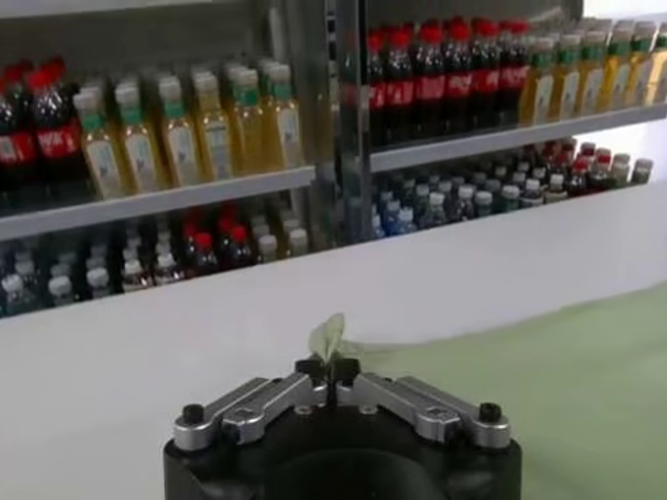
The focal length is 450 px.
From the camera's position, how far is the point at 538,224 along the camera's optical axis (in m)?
0.462

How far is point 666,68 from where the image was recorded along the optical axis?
1.187 metres

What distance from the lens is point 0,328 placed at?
338 millimetres

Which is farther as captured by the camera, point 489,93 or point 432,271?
point 489,93

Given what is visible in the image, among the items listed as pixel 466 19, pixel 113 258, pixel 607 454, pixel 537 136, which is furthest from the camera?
pixel 466 19

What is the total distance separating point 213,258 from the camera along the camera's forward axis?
0.941m

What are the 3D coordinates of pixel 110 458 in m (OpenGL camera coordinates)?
(-0.120, -0.113, -0.231)

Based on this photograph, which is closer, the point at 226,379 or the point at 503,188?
the point at 226,379

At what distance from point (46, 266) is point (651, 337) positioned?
103.7cm

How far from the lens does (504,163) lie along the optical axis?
4.381ft

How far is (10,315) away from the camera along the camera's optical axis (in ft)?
2.785

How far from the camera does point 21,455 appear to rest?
23.2 cm

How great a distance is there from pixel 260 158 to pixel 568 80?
0.752m

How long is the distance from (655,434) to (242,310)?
26.5 cm

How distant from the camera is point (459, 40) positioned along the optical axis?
3.228 feet

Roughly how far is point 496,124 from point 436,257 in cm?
79.2

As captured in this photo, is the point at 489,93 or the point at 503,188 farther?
the point at 503,188

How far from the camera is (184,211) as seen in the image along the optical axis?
3.416 ft

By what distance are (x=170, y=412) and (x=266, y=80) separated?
30.25 inches

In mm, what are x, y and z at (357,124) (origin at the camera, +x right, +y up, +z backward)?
(43, 231, -835)

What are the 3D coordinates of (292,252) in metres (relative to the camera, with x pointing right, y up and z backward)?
(-0.094, -0.005, -1.015)

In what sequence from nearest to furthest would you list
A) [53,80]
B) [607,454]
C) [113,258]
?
[607,454] < [53,80] < [113,258]

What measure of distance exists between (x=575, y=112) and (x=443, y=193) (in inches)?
14.69
